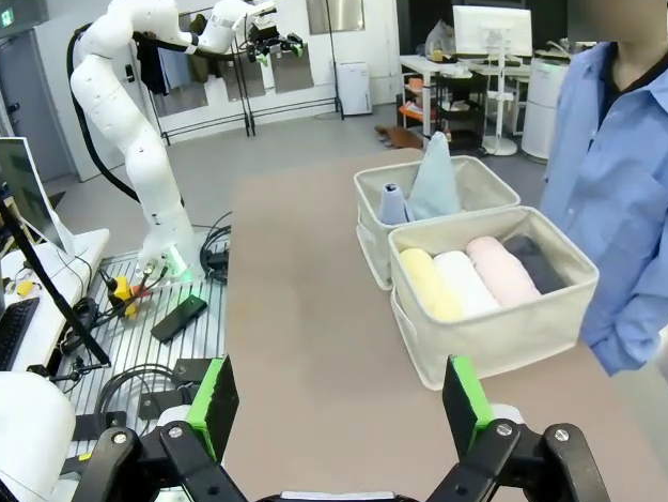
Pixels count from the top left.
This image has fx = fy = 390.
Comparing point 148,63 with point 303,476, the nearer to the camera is point 303,476.
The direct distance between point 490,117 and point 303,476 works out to 11.2 ft.
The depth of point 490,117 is 10.3 ft.
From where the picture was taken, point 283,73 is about 13.9 ft away.
